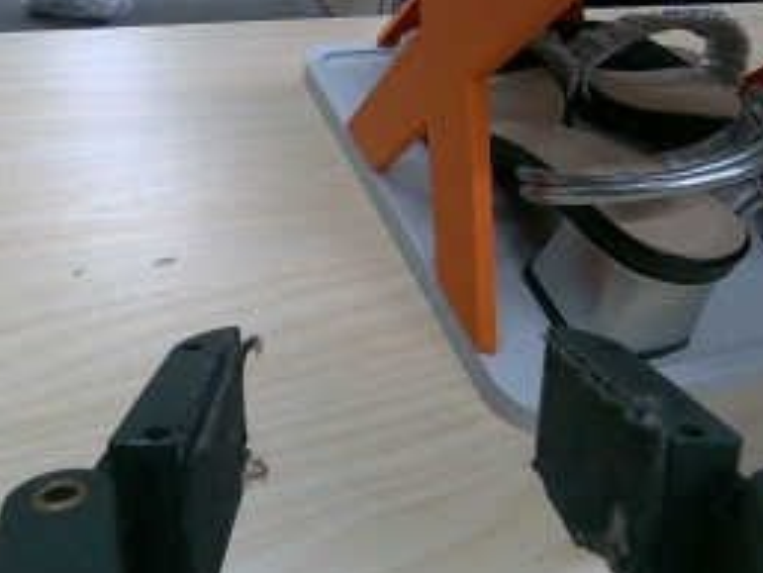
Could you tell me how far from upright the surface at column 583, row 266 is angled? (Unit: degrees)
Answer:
0
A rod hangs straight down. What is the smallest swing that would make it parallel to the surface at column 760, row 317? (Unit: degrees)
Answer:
85
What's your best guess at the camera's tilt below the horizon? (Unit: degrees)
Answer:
45
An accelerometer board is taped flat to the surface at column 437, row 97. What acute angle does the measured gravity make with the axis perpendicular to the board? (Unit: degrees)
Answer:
90
